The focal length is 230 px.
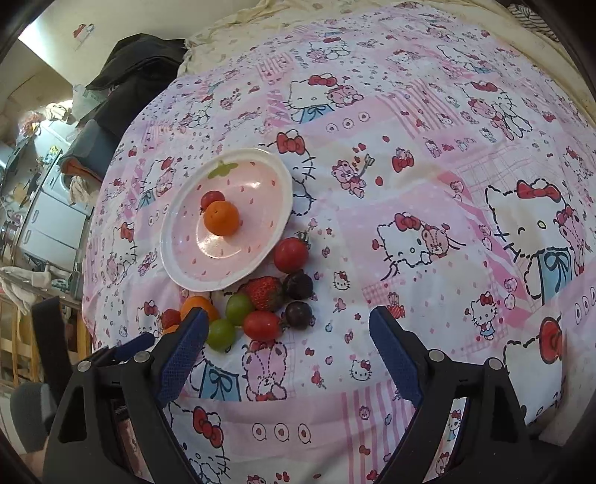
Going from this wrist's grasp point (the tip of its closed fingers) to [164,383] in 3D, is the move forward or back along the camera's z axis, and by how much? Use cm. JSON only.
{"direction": "back", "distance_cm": 6.8}

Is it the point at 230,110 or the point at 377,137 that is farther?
the point at 230,110

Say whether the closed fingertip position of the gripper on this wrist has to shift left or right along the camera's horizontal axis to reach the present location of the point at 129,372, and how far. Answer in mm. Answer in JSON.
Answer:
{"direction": "left", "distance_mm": 58}

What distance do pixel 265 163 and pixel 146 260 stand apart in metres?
0.239

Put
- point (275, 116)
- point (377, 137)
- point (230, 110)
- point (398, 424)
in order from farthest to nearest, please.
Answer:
point (230, 110) > point (275, 116) > point (377, 137) > point (398, 424)

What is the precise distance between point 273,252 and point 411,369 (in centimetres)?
18.0

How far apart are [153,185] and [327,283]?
1.168 ft

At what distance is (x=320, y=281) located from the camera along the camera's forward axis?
209 mm

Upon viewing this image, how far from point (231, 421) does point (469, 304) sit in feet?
0.760

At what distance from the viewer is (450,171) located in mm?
178

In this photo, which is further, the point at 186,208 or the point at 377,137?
the point at 186,208

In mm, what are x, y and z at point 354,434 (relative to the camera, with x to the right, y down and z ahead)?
(49, 141, 125)

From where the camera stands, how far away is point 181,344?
0.267ft

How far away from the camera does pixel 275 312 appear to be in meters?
0.209

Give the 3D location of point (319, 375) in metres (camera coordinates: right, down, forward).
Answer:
(0.024, 0.101, 0.161)

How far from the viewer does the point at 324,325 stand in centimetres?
18.8

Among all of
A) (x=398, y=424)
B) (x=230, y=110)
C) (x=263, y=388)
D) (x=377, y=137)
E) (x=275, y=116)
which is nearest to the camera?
(x=398, y=424)

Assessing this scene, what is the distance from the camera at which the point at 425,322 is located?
0.148 meters

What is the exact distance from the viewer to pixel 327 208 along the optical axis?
0.751ft

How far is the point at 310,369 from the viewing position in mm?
166

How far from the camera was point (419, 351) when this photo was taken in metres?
0.071

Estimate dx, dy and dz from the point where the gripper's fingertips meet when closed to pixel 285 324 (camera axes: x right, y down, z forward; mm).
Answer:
(-4, 33, 71)

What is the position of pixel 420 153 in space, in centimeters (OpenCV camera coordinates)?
(13.8, -9.8, 19.7)

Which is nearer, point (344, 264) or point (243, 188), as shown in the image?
point (344, 264)

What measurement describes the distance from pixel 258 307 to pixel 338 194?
0.462ft

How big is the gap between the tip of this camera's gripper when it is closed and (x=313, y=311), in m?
0.076

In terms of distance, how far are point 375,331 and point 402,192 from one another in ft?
0.502
